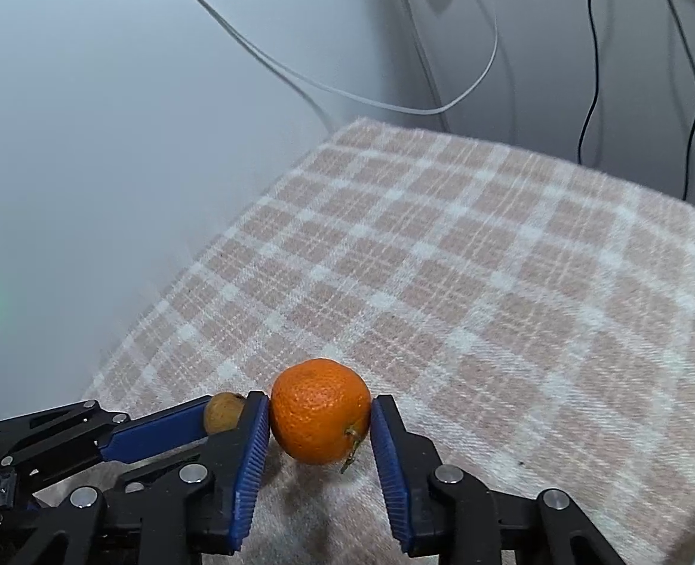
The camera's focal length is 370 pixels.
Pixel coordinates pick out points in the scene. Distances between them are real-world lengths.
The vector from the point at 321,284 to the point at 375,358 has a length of 6.2 cm.
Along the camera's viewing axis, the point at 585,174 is 19.5 cm out.
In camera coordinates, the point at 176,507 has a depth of 6.0 cm.
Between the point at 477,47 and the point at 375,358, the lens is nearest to the point at 375,358.
